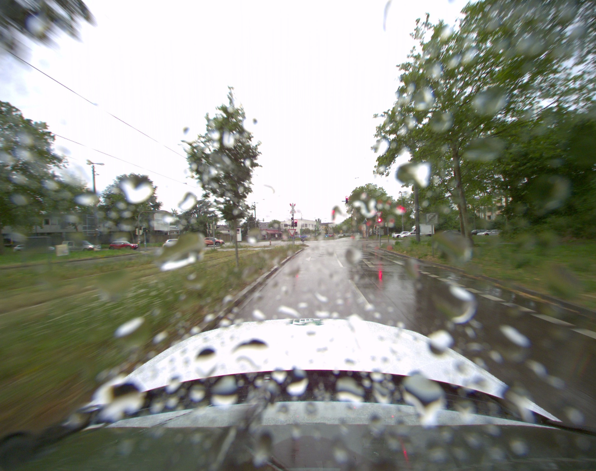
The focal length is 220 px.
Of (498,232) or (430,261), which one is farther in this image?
(498,232)

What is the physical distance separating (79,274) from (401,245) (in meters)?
20.5

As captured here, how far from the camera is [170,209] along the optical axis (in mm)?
35247

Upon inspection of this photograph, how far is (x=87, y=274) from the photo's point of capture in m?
10.0

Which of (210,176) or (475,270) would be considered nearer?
(210,176)

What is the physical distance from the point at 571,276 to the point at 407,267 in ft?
15.7

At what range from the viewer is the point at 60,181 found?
1148 inches

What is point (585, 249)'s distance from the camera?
8.56 metres

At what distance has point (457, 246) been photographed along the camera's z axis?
14.1 meters

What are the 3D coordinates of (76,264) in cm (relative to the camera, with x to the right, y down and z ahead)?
(-1091, 145, 1080)

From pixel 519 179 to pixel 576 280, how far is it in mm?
19070

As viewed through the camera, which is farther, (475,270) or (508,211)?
(508,211)

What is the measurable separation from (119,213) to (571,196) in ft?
216

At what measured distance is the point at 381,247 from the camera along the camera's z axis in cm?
2224

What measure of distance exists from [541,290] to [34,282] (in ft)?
53.0

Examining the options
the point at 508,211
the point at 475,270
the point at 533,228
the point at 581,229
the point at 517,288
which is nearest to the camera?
the point at 517,288

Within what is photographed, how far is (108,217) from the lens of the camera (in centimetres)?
4806

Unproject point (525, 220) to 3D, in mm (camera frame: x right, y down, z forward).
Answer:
(19285, -1175, 19245)

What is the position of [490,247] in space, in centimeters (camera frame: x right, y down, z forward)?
(1030, 72, 1219)

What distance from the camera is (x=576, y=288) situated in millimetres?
5090

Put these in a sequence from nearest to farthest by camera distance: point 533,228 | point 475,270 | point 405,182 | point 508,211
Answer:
point 475,270, point 533,228, point 508,211, point 405,182

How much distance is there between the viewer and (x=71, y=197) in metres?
28.3

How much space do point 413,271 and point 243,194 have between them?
745 centimetres
